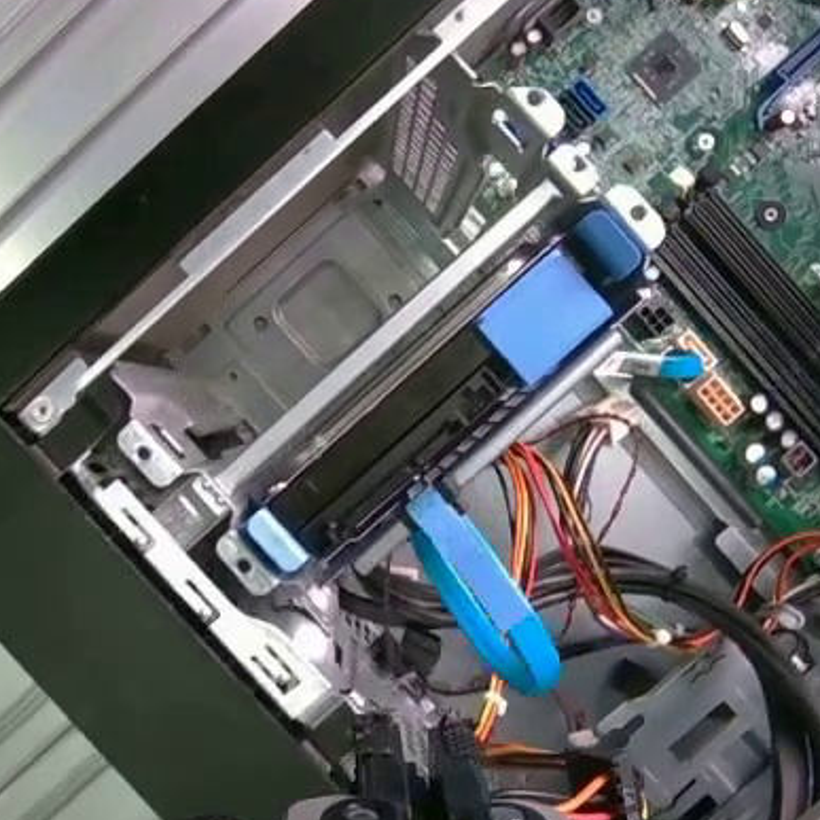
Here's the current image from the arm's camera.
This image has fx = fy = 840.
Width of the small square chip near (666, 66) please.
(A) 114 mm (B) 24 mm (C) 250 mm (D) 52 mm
B
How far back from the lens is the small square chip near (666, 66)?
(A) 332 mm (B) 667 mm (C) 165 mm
A
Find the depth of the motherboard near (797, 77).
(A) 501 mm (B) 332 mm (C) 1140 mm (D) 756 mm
B
